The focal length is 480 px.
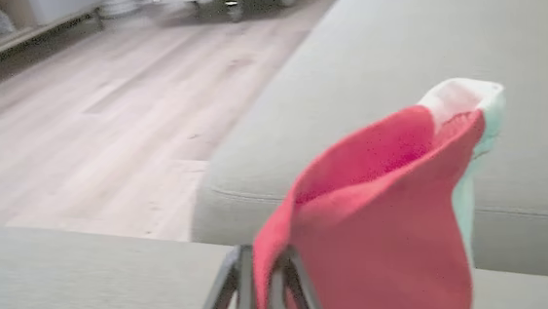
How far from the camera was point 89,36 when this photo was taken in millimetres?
2964

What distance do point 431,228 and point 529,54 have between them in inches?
27.36

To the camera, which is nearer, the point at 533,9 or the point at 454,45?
the point at 454,45

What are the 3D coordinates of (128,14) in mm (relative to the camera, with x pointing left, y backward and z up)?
(985, -3367, 940)

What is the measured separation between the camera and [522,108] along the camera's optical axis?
58.2cm

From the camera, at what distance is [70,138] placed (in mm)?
1654

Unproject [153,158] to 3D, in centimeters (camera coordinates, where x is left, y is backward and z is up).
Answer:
(35.9, -142.6, -1.3)

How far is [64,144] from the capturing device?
1617 mm

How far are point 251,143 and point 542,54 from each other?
1.451 feet

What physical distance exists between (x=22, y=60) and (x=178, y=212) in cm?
204.3

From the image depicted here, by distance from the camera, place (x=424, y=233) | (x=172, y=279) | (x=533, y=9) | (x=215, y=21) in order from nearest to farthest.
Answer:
1. (x=424, y=233)
2. (x=172, y=279)
3. (x=533, y=9)
4. (x=215, y=21)

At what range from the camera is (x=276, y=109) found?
688mm

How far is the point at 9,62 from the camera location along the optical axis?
8.853 feet

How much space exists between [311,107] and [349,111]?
0.059 metres

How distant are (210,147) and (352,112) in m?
0.855

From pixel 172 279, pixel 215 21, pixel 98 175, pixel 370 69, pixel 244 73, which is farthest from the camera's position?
pixel 215 21

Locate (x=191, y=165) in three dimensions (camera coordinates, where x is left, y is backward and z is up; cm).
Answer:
(23.4, -135.4, -3.1)

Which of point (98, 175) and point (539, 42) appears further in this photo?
point (98, 175)

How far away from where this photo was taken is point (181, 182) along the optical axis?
50.13 inches

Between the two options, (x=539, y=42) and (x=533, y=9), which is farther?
(x=533, y=9)

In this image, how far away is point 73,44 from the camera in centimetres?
284.7

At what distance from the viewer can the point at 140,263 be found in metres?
0.406

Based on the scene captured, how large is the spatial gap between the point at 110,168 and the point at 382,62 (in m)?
0.937
